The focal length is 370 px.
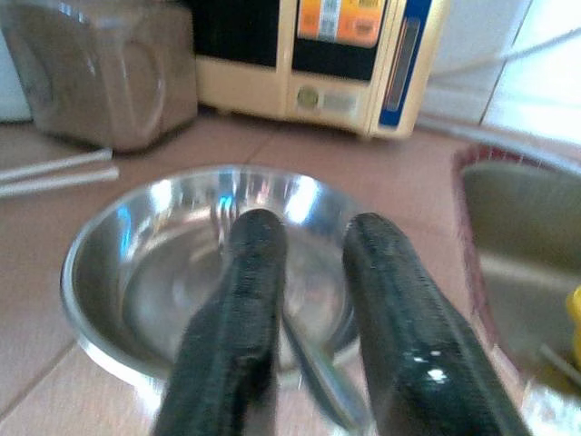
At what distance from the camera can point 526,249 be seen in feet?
1.424

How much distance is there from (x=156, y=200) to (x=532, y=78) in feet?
1.463

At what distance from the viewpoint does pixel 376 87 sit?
32.2 centimetres

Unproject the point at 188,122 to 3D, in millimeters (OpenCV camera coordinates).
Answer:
(-105, -95, 371)

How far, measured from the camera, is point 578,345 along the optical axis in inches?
13.80

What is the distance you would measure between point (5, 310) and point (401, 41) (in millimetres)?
324

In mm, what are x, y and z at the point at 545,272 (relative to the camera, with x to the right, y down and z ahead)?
(307, 69, 437)

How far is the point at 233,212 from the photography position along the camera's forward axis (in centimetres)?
24.0

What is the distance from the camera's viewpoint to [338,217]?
8.97 inches

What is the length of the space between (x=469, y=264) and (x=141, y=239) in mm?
211

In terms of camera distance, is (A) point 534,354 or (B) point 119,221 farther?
(A) point 534,354

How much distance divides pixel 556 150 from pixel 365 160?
9.96 inches

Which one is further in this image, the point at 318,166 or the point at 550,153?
the point at 550,153

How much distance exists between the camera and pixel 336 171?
0.330 m

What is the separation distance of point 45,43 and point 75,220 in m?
0.128

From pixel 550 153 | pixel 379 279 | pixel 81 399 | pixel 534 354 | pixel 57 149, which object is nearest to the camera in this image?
pixel 379 279

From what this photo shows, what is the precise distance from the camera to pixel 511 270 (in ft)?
1.440

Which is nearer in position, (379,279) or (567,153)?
(379,279)

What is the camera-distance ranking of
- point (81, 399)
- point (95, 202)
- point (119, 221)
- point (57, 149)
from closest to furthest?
point (81, 399), point (119, 221), point (95, 202), point (57, 149)

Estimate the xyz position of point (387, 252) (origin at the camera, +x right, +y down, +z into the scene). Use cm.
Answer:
(2.0, 0.8, 7.6)

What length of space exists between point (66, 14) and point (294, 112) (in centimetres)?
19.0

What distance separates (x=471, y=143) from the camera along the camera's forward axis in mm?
414

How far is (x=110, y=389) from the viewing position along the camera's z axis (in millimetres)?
155
